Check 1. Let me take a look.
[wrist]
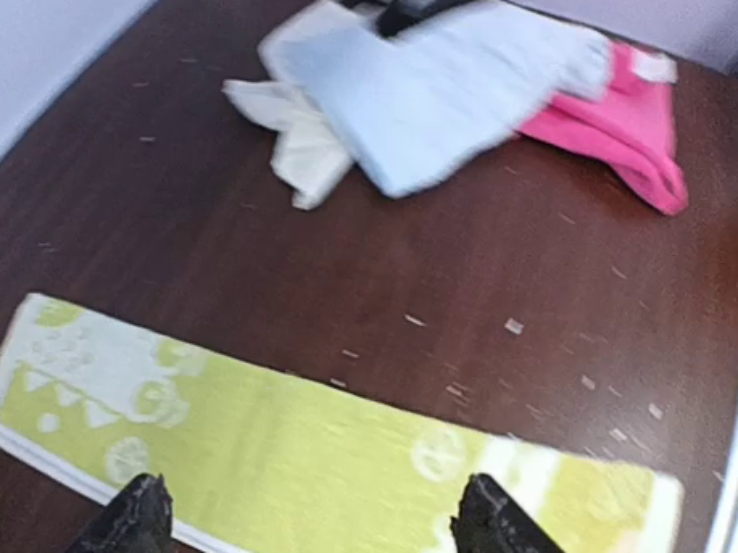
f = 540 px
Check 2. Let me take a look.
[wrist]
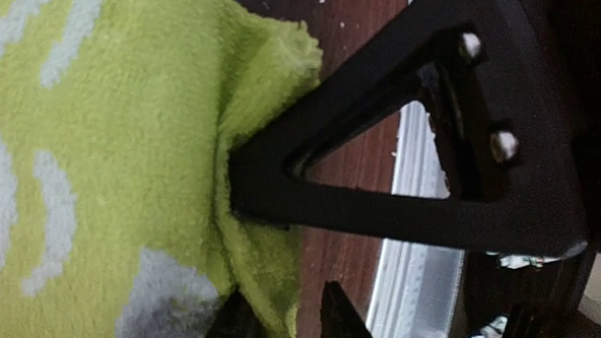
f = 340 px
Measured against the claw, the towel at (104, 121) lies left.
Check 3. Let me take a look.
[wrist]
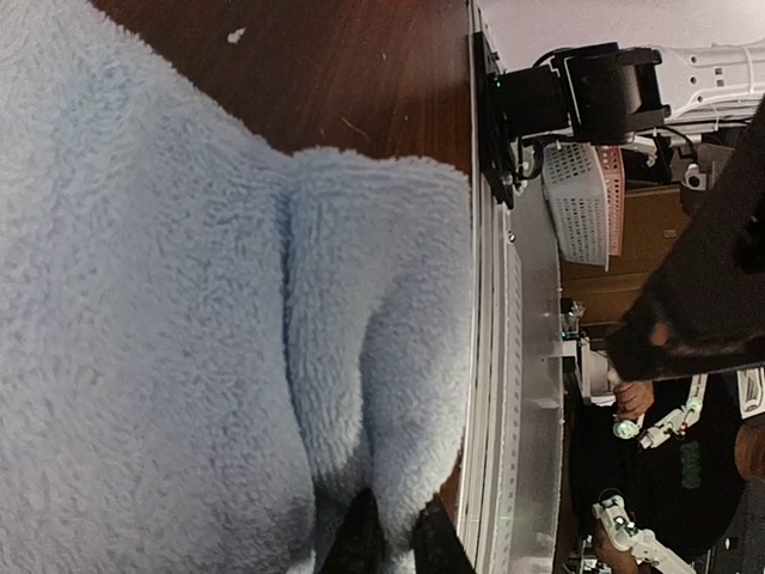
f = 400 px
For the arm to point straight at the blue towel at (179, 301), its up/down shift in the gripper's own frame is 6.0 centimetres up.
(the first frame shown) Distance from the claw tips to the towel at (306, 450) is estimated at 24.4 centimetres.
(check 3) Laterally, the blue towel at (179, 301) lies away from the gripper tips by 3.8 centimetres to the left.
